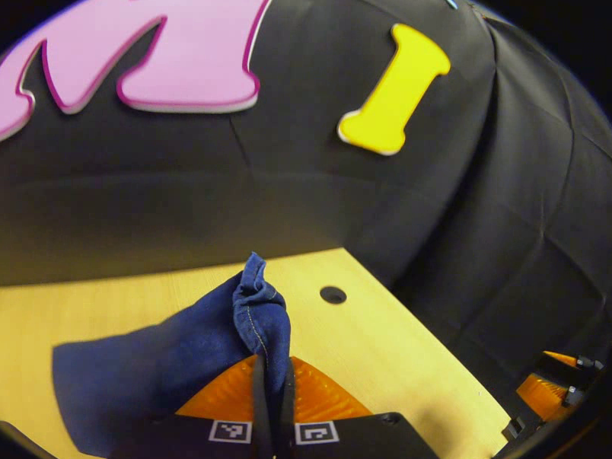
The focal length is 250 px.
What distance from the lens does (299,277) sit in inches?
20.14

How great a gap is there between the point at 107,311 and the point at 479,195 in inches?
35.06

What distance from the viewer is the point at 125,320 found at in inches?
11.76

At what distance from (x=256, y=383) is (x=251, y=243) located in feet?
1.278

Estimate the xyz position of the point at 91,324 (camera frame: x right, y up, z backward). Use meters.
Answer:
(-0.353, -0.172, -0.261)

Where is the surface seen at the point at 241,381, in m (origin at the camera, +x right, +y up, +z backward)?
(-0.029, -0.082, -0.094)

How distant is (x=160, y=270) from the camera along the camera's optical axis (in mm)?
403

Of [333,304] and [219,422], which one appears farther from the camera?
[333,304]

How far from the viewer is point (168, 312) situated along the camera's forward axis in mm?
347

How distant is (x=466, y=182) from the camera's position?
1.855 ft

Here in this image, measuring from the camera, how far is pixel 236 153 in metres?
0.308

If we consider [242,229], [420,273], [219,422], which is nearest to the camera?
[219,422]

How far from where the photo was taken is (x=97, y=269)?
0.316m

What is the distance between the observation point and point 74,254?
264mm

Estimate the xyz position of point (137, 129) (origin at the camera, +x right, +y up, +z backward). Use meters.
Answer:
(-0.186, 0.136, -0.210)

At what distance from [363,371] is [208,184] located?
40.2 centimetres

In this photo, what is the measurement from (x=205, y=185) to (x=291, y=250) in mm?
286

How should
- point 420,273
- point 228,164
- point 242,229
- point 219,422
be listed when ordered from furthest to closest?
1. point 420,273
2. point 242,229
3. point 228,164
4. point 219,422

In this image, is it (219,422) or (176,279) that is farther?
(176,279)

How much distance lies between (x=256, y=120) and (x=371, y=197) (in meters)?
0.319

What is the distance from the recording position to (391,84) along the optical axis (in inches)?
12.92

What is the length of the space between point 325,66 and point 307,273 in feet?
1.477

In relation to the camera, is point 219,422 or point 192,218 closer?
point 219,422
